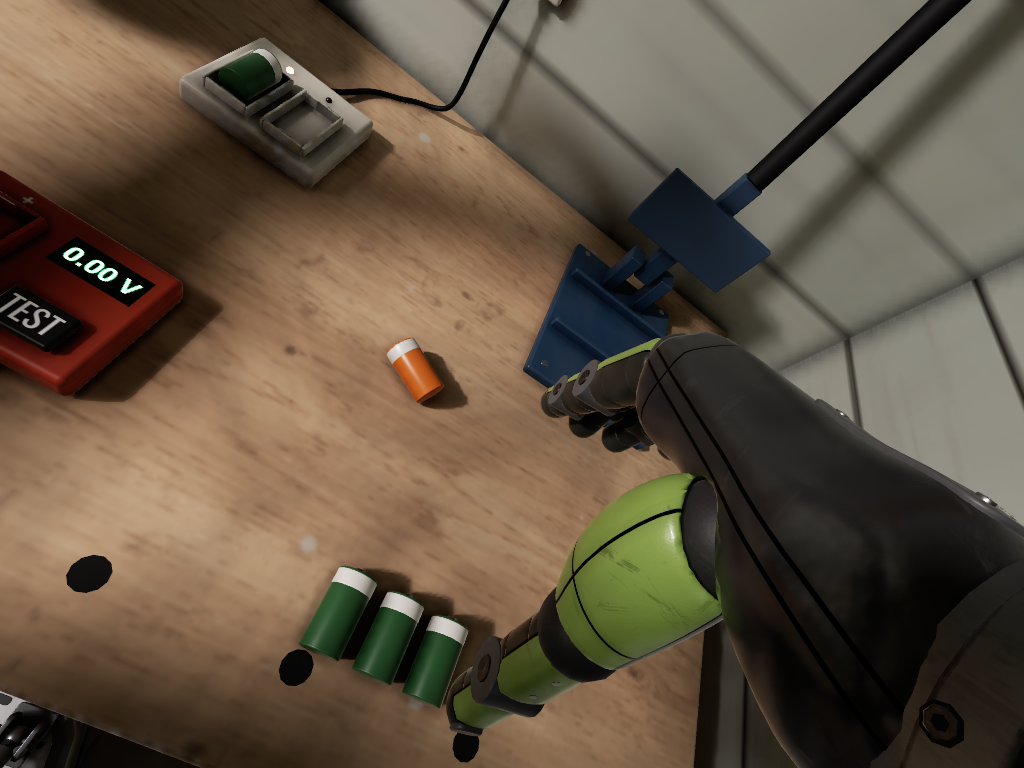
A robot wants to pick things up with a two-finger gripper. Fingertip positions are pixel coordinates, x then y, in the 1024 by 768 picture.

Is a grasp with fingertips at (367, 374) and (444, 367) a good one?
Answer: Yes

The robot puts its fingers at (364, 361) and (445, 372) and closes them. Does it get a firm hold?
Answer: Yes

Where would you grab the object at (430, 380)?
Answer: [[370, 387], [441, 358]]

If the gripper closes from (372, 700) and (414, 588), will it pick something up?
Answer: Yes

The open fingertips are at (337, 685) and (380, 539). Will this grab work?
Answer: No

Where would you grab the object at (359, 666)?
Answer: [[361, 716], [405, 567]]

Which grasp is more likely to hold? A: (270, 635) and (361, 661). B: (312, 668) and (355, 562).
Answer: B

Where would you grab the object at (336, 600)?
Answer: [[307, 675], [361, 558]]

